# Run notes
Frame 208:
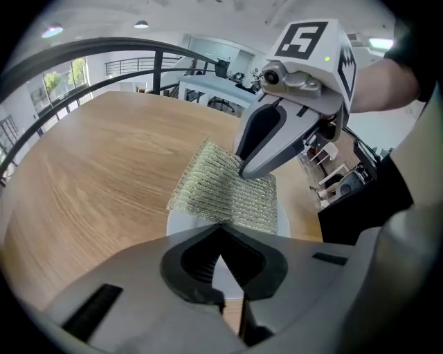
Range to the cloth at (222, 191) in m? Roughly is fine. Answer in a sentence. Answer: Along the camera's viewing axis, the cloth at (222, 191) is 0.11 m out.
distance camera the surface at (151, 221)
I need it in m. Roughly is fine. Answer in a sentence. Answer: In camera coordinates, the surface at (151, 221) has a depth of 0.10 m.
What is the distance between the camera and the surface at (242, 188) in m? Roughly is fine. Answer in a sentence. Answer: The surface at (242, 188) appears at a camera distance of 0.12 m.
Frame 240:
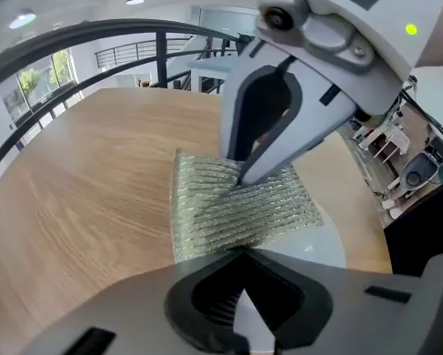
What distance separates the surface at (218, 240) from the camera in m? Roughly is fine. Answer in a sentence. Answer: The depth of the surface at (218, 240) is 0.09 m.
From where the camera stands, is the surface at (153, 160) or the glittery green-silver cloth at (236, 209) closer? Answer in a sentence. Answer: Of the surface at (153, 160) and the glittery green-silver cloth at (236, 209), nearest the camera position is the glittery green-silver cloth at (236, 209).
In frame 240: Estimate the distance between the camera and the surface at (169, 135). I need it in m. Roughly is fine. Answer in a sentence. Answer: The estimated depth of the surface at (169, 135) from the camera is 0.21 m.
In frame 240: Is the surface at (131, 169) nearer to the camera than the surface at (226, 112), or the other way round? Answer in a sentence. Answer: Between the surface at (226, 112) and the surface at (131, 169), the one closer to the camera is the surface at (226, 112).
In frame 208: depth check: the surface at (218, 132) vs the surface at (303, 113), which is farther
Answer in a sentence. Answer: Of the surface at (218, 132) and the surface at (303, 113), the camera is farther from the surface at (218, 132).
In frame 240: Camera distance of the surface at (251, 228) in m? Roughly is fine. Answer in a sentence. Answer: Measured from the camera, the surface at (251, 228) is 0.09 m away.
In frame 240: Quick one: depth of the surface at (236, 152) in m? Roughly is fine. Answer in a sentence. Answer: The camera is separated from the surface at (236, 152) by 0.11 m.
